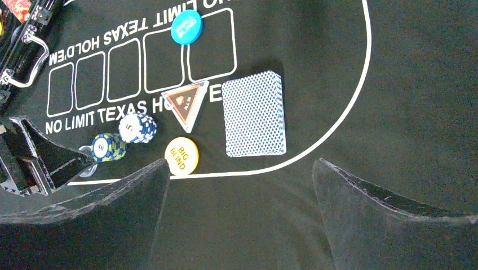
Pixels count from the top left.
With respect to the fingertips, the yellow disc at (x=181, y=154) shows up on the left side of the frame.
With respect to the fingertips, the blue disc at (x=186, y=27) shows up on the left side of the frame.
